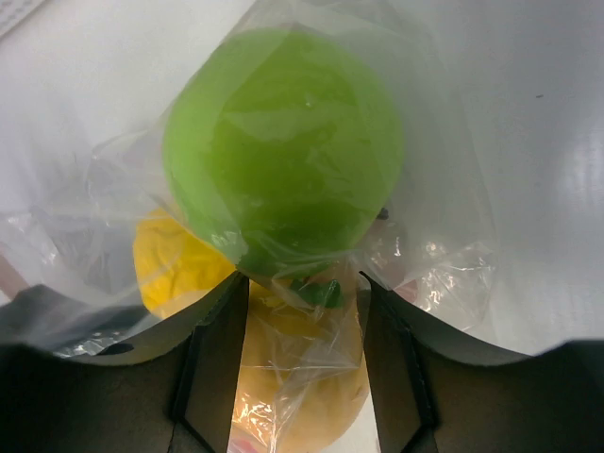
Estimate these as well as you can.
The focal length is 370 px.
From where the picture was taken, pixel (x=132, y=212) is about 10.3 inches away.
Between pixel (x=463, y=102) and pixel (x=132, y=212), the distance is 8.8 inches.
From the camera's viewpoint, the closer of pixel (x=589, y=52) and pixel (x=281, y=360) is pixel (x=589, y=52).
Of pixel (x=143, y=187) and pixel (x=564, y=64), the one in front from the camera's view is pixel (x=564, y=64).
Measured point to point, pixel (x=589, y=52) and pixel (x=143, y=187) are 9.1 inches apart.
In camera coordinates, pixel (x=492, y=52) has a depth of 4.9 inches.
